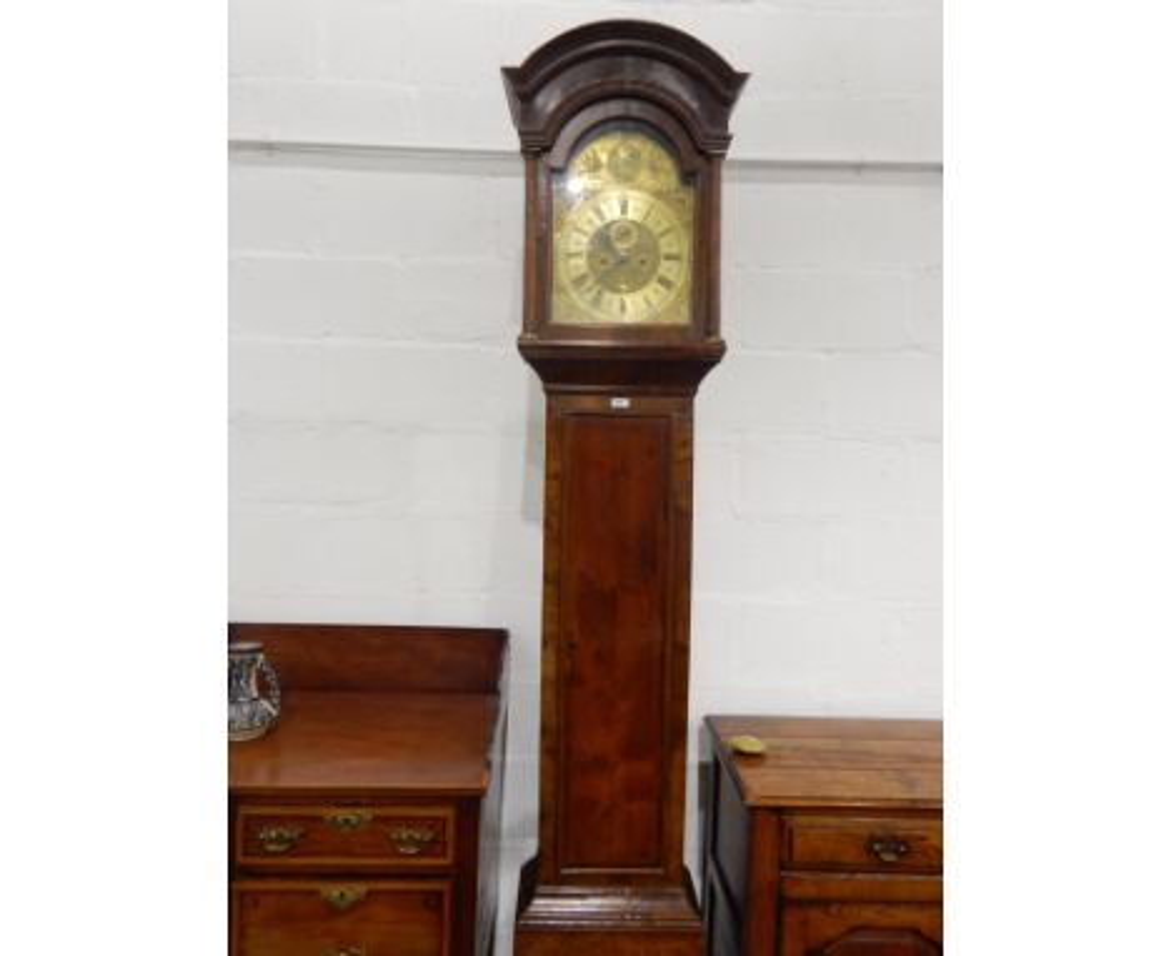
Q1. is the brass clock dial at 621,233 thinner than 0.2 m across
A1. No

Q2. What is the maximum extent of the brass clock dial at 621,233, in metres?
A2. 0.39

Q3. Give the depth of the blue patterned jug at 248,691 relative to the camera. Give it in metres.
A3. 2.80

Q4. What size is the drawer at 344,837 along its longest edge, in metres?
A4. 0.42

